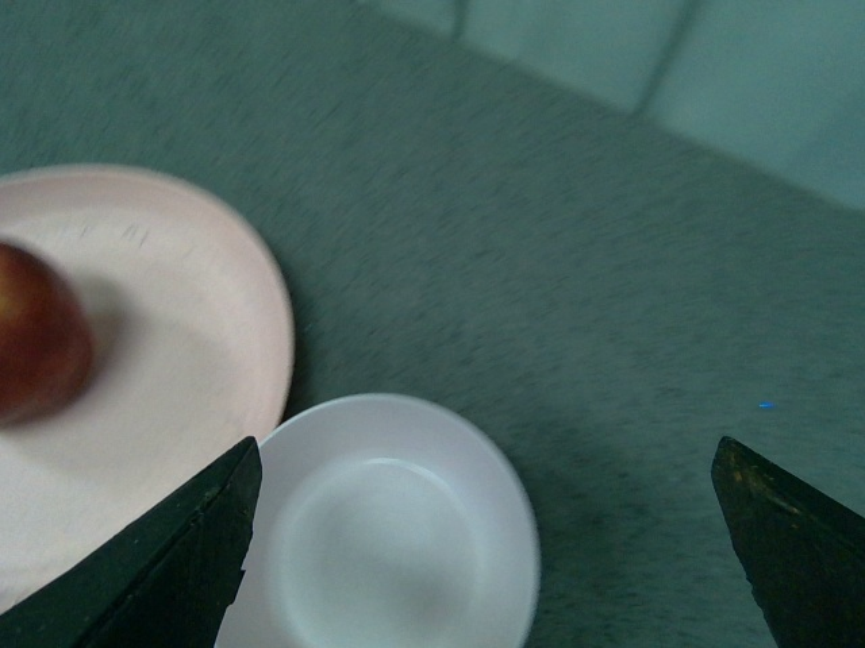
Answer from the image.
Operator: After mirroring the image left-to-right, on which side of the gripper, left or right, would the apple sit?
A) left
B) right
Robot: B)
Operator: Suppose a sheet of paper hides the photo's right half. Would most of the apple be hidden?
A) no
B) yes
Robot: A)
